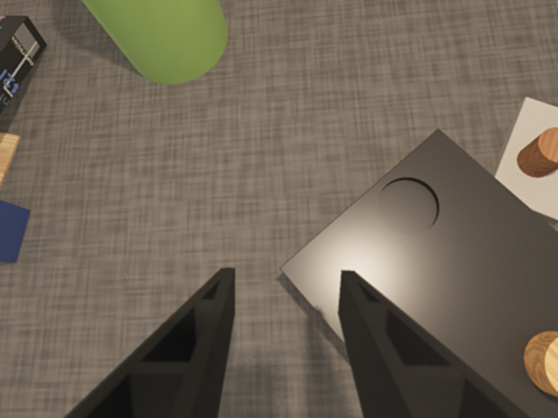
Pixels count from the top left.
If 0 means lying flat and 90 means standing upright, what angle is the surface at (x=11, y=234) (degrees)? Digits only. 90
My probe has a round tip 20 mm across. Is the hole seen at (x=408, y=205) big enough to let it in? yep
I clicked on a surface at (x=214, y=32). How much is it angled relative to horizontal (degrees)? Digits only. 89
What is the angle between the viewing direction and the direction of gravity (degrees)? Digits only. 16
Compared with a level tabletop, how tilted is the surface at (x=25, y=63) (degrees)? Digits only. 90
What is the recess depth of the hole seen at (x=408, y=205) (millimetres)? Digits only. 6
